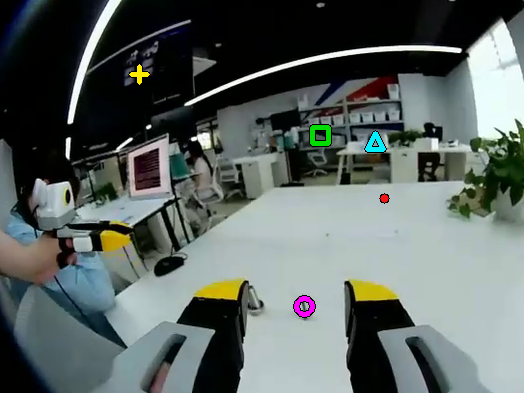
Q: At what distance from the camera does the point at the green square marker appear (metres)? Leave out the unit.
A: 5.39
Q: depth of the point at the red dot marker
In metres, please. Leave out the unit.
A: 0.81
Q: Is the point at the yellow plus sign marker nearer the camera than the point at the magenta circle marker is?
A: No.
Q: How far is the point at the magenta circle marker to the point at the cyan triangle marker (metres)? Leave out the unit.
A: 3.46
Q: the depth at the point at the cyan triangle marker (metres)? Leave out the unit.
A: 3.01
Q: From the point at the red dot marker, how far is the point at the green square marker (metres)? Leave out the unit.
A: 5.00
